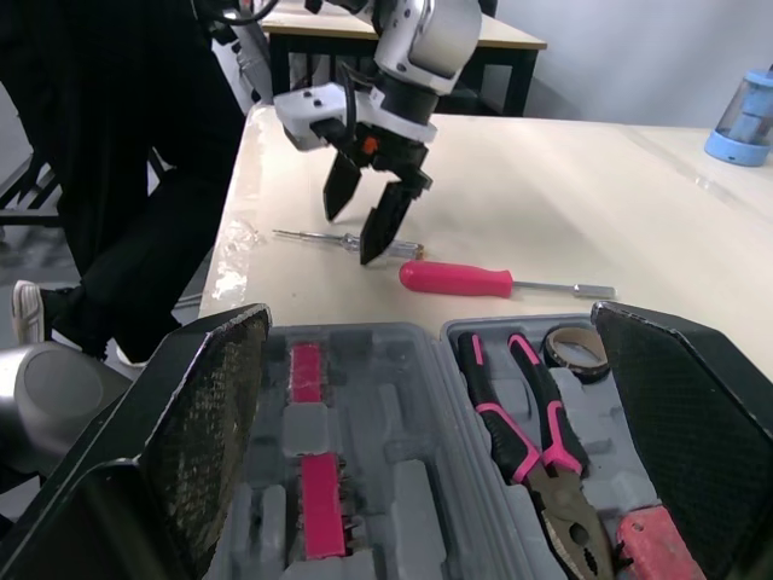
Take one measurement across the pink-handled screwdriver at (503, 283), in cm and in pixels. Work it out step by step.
Physical size ≈ 17.1 cm
Edges: (399, 274), (615, 294)
Apparent size = sqrt((615 - 399)^2 + (294 - 274)^2) = 217 px
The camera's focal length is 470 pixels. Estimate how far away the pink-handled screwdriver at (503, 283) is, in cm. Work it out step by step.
Depth = focal length * physical size / apparent size = 470 * 17.1 / 217 = 37.0 cm
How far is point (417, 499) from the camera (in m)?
0.217
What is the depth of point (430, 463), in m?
0.234
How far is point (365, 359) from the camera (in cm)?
29.0
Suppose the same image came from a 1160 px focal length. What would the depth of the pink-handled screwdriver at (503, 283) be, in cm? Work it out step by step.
Depth = focal length * physical size / apparent size = 1160 * 17.1 / 217 = 91.4 cm
